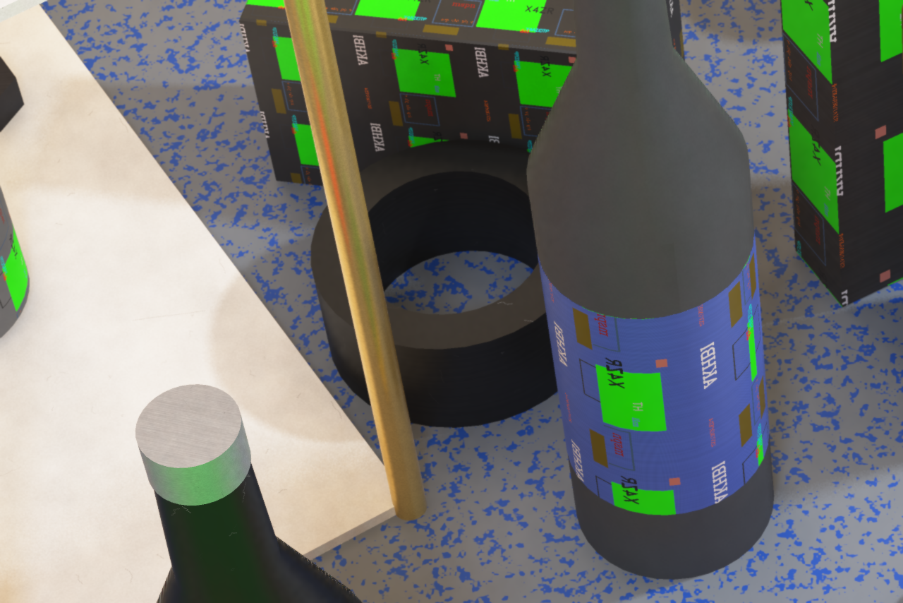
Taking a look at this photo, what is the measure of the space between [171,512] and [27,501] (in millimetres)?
373

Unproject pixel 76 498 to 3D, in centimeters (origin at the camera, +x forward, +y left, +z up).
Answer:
(128.8, 14.7, -7.7)

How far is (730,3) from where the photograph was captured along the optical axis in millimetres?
1434

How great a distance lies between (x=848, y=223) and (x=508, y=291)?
14.7 centimetres

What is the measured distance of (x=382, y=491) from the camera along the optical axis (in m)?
1.272

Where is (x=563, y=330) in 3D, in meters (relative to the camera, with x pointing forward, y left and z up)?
(1.152, -0.039, -0.010)

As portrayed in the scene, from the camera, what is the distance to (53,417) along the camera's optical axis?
1317mm

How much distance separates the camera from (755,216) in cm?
135.0

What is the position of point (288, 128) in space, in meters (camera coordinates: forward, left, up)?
(1.367, 0.068, 0.072)

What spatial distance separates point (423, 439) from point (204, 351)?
102mm

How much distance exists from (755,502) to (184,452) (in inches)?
14.46

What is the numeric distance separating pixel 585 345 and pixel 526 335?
0.123 m

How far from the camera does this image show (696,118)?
1.088 m

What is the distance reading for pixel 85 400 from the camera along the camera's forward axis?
132.1 cm

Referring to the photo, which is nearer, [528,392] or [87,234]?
[528,392]

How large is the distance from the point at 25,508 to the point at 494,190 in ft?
0.740

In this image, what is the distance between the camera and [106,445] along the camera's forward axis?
1.304 metres

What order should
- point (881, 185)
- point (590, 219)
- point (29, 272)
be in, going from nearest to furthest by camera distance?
1. point (590, 219)
2. point (881, 185)
3. point (29, 272)

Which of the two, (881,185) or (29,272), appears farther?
(29,272)

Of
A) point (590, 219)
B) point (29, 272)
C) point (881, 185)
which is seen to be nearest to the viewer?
point (590, 219)

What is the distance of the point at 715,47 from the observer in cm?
141.7

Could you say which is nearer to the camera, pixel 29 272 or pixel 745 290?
pixel 745 290

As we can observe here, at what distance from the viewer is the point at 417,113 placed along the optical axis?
4.394ft
